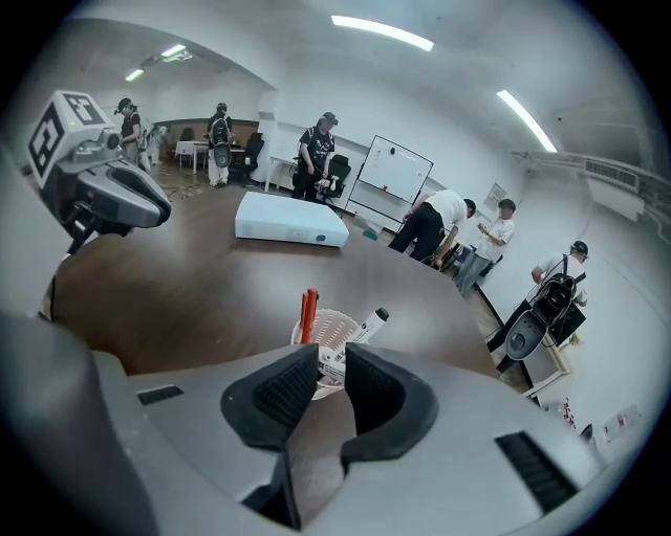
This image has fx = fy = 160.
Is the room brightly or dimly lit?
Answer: Brightly lit
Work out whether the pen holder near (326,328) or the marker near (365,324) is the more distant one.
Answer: The pen holder
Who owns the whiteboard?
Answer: Can't tell from the photo
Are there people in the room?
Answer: Yes, several
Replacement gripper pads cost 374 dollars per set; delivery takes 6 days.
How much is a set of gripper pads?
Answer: 374 dollars
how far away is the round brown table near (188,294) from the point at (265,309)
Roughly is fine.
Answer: 15 cm
